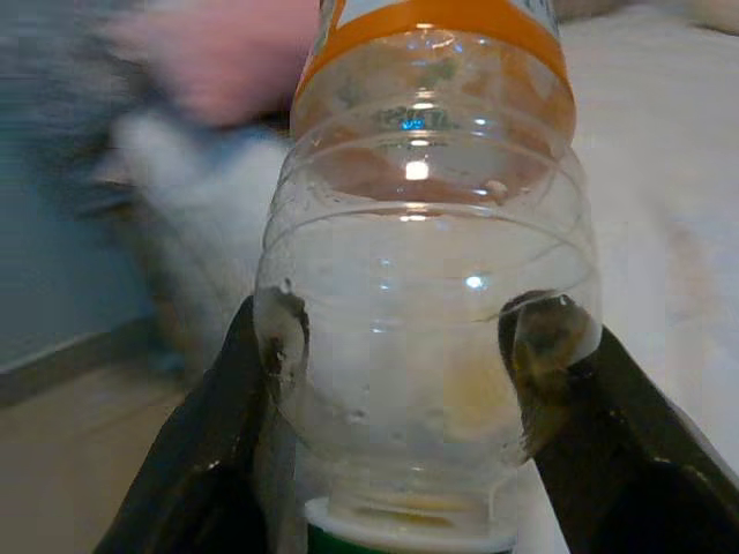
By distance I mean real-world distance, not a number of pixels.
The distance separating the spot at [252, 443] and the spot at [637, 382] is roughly 6 centimeters.
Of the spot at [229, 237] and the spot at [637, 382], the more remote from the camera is the spot at [229, 237].
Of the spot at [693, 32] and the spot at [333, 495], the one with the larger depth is the spot at [693, 32].
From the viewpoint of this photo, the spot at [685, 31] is 94 centimeters away.
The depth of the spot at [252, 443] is 6 centimeters.
